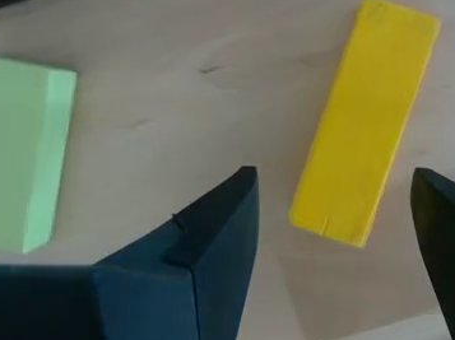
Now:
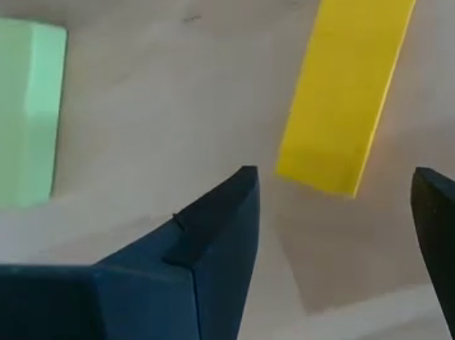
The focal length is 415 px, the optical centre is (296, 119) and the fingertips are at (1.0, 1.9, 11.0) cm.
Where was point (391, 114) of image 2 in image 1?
[396, 171]
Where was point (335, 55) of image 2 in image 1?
[353, 119]
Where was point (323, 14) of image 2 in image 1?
[341, 80]
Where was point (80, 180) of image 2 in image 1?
[81, 224]
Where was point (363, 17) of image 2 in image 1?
[379, 87]
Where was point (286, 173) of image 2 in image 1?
[298, 223]
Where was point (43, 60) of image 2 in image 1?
[54, 104]
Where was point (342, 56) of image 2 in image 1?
[359, 120]
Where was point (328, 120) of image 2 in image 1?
[343, 177]
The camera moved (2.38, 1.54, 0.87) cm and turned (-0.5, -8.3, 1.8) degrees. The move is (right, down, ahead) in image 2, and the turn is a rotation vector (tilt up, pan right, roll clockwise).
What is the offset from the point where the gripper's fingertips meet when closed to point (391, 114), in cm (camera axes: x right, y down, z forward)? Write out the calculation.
Match in image 1: (396, 171)
Lens distortion: small
Without the rotation = (396, 171) rotated by (0.5, 8.3, -1.8) degrees = (464, 165)
Parallax in x = 464 - 391 = 73 px
Pixels from centre = 464 - 296 = 168 px
Depth = (focal length * move right - pixels from centre * move ahead) / parallax = (415 * 2.38 - 168 * 0.87) / 73 = (987.7 - 146.16) / 73 = 841.54 / 73 = 11.5 cm
Right of the camera = (x - centre x) * depth / focal length = (391 - 296) * 11.5 / 415 = 2.6 cm
Down from the camera = (y - centre y) * depth / focal length = (114 - 119) * 11.5 / 415 = -0.1 cm
From the fingertips = (right, down, depth) - fingertips = (2.6, -0.1, 11.5) - (1.0, 1.9, 11.0) = (1.6, -2.0, 0.5) cm
Between the fingers? maybe
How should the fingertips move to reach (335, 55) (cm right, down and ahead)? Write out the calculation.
Match in image 1: (353, 119)
Lens distortion: small
Without the rotation = (353, 119) rotated by (0.5, 8.3, -1.8) degrees = (416, 113)
Parallax in x = 416 - 335 = 81 px
Pixels from centre = 416 - 296 = 120 px
Depth = (focal length * move right - pixels from centre * move ahead) / parallax = (415 * 2.38 - 120 * 0.87) / 81 = (987.7 - 104.4) / 81 = 883.3 / 81 = 10.9 cm
Right of the camera = (x - centre x) * depth / focal length = (335 - 296) * 10.9 / 415 = 1.0 cm
Down from the camera = (y - centre y) * depth / focal length = (55 - 119) * 10.9 / 415 = -1.7 cm
From the fingertips = (right, down, depth) - fingertips = (1.0, -1.7, 10.9) - (1.0, 1.9, 11.0) = (0.0, -3.6, -0.1) cm
Between the fingers? no
